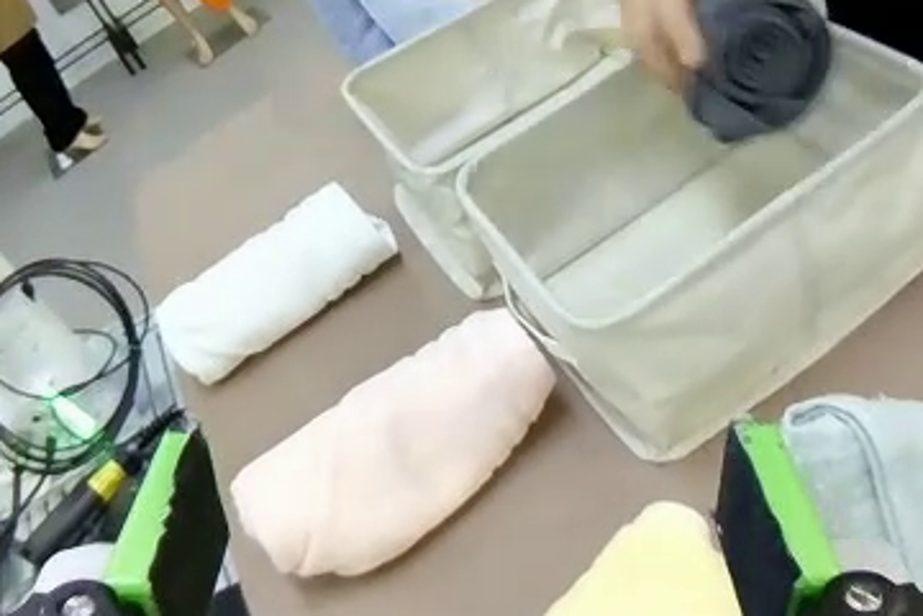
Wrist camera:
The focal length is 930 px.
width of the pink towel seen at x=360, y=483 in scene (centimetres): 10.7
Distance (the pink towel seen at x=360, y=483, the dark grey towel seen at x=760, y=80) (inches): 14.2
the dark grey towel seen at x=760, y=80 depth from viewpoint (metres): 0.566
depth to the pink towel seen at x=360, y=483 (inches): 22.7
